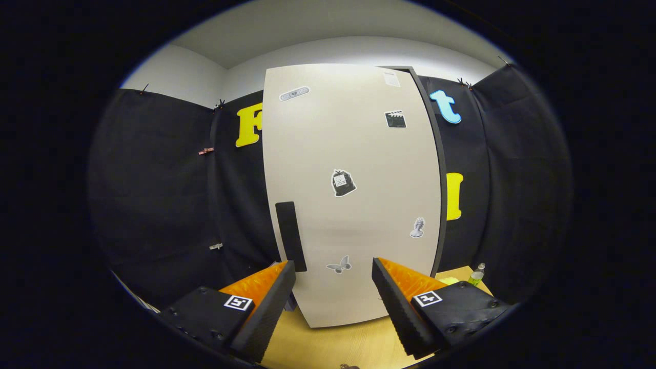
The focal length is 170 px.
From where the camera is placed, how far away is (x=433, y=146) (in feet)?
0.963

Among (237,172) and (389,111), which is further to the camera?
(237,172)

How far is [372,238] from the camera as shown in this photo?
322 millimetres

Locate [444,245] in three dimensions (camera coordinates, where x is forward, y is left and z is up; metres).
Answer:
(0.782, -0.666, -0.366)

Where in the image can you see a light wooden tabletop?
(338, 343)

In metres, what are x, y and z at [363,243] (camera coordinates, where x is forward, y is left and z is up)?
(0.324, -0.065, -0.122)

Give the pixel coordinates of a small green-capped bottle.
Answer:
[476, 274]

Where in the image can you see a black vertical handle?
(290,236)

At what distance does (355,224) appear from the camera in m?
0.321

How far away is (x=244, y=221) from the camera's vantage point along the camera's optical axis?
2.998 ft

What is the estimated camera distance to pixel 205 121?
0.893 meters

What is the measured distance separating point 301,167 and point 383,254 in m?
0.268

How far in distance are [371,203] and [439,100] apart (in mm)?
941

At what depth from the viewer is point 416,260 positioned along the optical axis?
0.324 m

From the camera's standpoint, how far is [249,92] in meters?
0.937

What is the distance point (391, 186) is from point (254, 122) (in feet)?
3.244

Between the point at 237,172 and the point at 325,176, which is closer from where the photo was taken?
the point at 325,176

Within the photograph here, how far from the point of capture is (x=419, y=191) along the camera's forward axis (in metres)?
0.307

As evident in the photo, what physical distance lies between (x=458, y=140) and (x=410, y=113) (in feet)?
2.355

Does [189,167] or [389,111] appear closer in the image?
[389,111]
